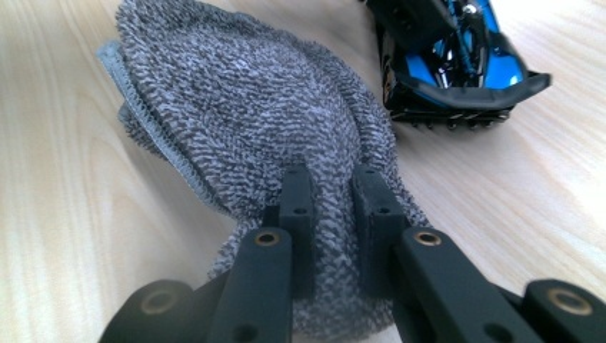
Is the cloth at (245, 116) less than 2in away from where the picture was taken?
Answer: No.
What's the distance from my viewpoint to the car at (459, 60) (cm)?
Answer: About 15.4cm.
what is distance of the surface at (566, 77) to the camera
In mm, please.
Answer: About 185mm.
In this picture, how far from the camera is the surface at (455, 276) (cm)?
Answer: About 5.6cm.
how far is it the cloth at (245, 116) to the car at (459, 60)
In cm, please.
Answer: About 11.7cm.
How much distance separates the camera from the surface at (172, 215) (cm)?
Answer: About 14.6cm.
